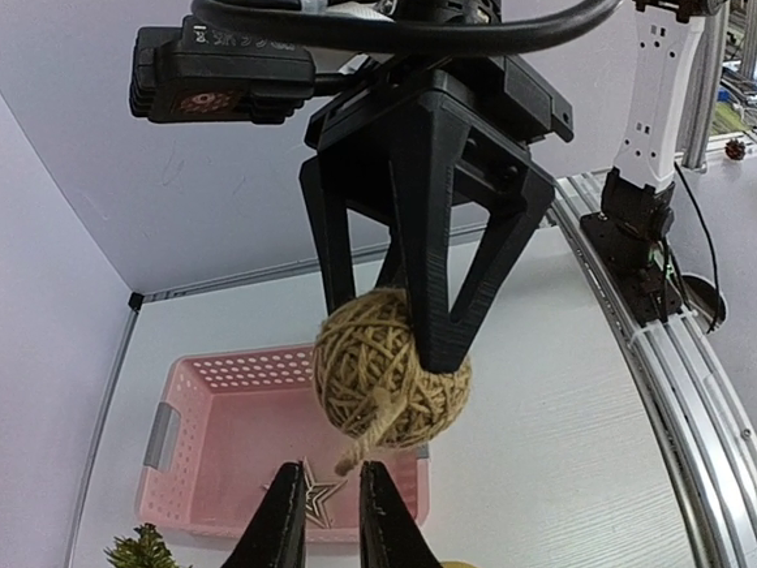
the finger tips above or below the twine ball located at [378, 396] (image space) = Below.
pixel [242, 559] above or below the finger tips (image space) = Below.
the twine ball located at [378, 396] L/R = Right.
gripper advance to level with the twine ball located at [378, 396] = 0.033 metres.
